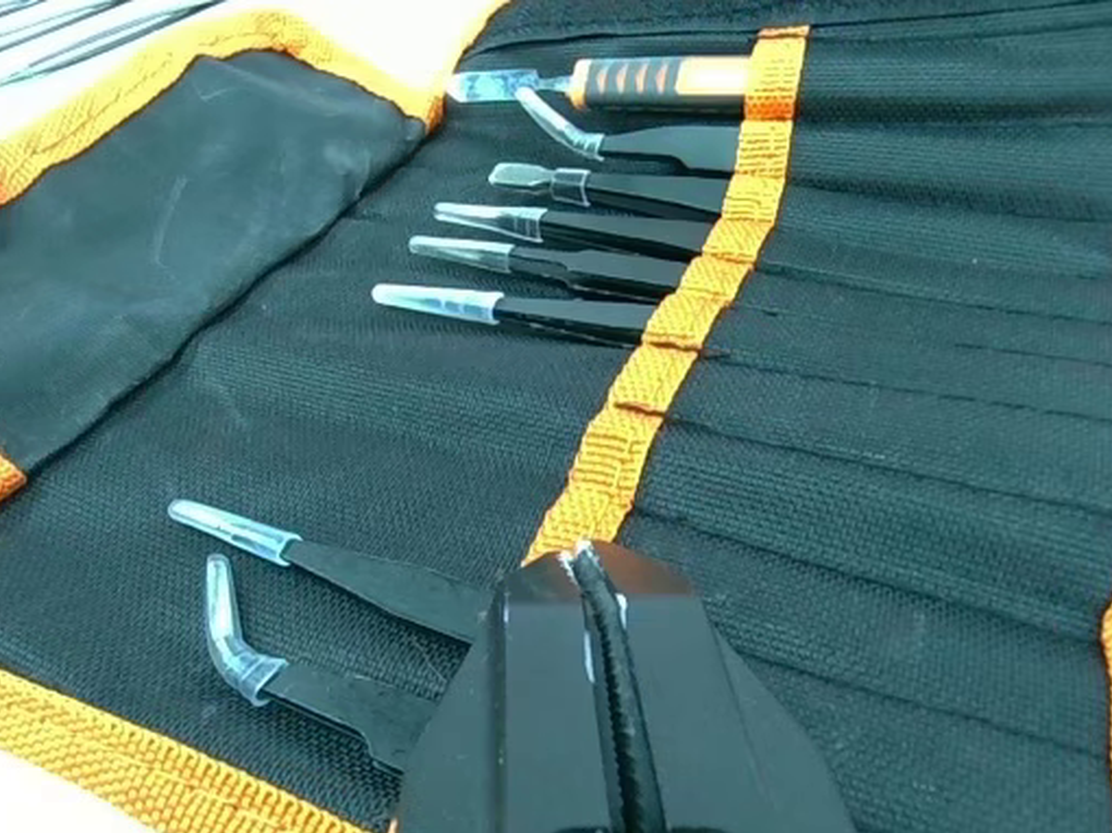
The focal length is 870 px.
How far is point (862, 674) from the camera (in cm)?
9.8
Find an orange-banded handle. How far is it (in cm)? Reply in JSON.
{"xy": [605, 81], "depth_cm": 18.5}
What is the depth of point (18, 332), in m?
0.149
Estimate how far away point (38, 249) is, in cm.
16.1
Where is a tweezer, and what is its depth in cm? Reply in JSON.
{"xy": [661, 238], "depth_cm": 16.2}
